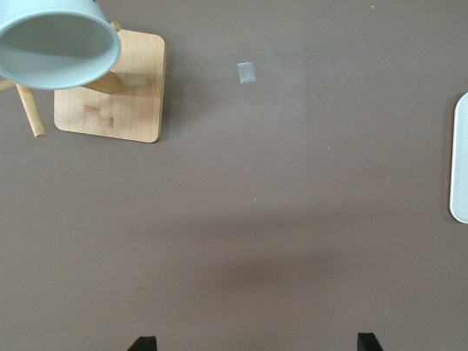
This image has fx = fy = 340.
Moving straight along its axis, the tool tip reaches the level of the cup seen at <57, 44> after 16.2 cm.
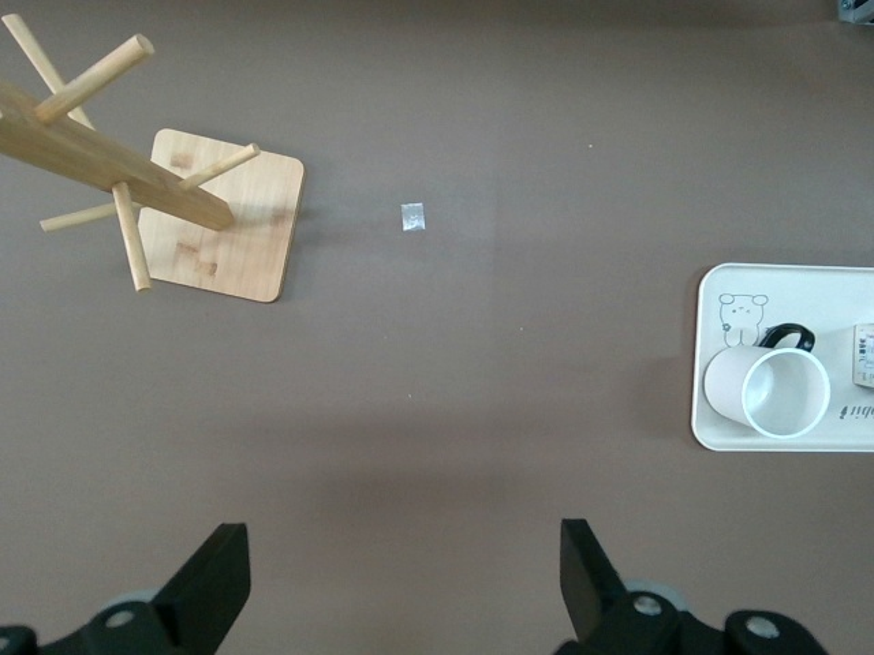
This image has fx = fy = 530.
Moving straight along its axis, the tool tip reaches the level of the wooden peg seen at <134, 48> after 9.8 cm.
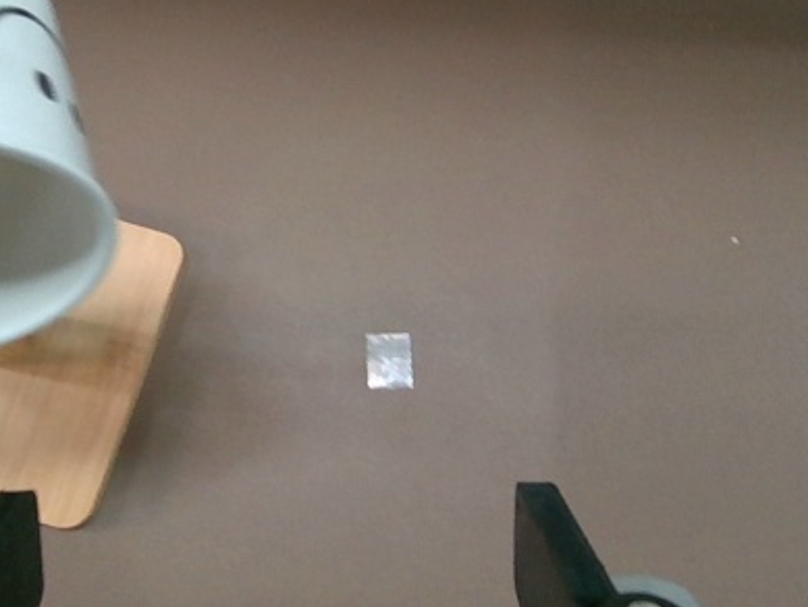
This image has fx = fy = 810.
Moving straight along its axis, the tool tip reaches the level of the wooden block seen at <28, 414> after 24.3 cm.
